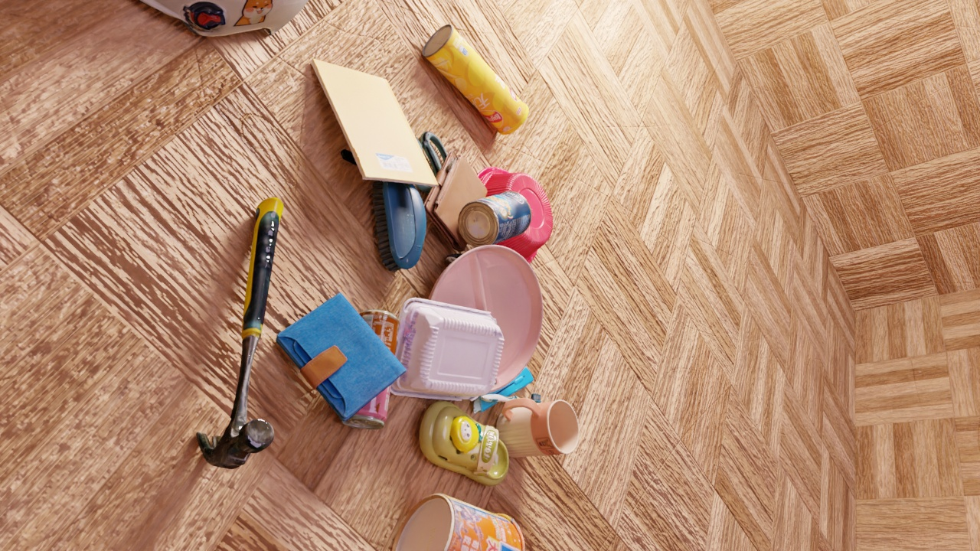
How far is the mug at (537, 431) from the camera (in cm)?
109.9
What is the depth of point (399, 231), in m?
0.979
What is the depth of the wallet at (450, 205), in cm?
111.9
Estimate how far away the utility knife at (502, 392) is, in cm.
113.3
